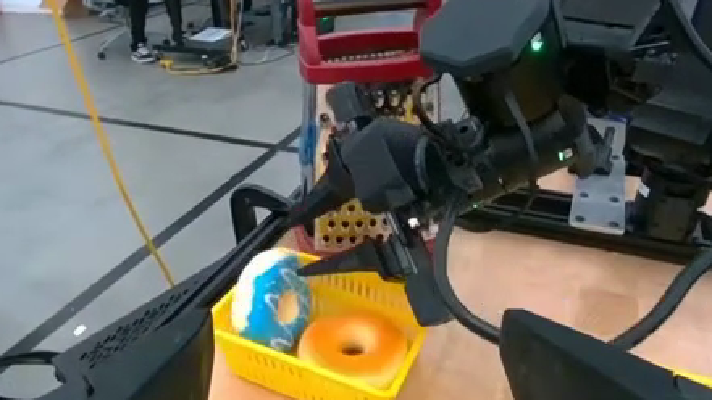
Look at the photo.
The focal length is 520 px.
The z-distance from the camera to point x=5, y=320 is 5 feet.
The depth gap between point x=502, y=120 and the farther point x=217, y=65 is 13 feet.
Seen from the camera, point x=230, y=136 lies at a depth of 10 feet.
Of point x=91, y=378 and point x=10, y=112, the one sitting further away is point x=10, y=112.
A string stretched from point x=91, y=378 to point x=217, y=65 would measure 14 feet.
